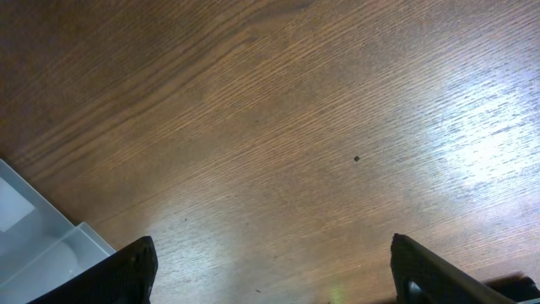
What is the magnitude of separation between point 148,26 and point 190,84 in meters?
0.052

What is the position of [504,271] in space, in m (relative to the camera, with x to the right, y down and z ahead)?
(0.230, 0.117, 0.264)

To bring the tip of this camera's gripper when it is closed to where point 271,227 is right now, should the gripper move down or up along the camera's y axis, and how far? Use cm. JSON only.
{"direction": "down", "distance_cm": 4.1}

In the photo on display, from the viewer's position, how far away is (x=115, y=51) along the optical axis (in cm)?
21.6

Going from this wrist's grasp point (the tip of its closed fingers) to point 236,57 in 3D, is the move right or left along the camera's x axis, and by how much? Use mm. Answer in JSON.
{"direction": "left", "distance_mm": 23}

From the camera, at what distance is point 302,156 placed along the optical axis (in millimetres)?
236

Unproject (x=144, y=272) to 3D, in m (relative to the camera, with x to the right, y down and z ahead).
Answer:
(-0.041, 0.040, 0.091)

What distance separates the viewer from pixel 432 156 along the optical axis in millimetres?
223

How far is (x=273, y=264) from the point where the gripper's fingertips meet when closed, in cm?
21.7

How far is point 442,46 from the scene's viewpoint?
189mm

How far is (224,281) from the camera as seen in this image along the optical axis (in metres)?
0.313

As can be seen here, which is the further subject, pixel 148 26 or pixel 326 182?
pixel 326 182

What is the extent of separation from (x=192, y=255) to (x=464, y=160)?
0.911ft

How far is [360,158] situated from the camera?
0.757 feet

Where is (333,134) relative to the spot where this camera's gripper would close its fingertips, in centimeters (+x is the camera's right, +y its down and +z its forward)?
(5.4, -4.8, 13.0)

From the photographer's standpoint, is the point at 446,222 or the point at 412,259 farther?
the point at 446,222

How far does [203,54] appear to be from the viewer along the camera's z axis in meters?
0.210

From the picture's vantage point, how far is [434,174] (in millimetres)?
230

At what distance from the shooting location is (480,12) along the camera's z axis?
178mm

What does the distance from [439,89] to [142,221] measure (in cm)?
30.0

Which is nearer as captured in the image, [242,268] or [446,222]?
[446,222]

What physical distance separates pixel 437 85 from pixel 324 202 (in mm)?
131

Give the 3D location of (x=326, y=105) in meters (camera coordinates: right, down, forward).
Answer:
(0.046, -0.035, 0.216)

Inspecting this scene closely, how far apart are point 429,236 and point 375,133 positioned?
120mm

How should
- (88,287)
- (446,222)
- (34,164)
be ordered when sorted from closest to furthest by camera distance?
(88,287) < (446,222) < (34,164)

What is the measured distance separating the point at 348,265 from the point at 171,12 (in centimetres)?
28.1

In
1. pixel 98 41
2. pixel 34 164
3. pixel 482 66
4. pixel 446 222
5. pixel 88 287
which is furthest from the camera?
pixel 34 164
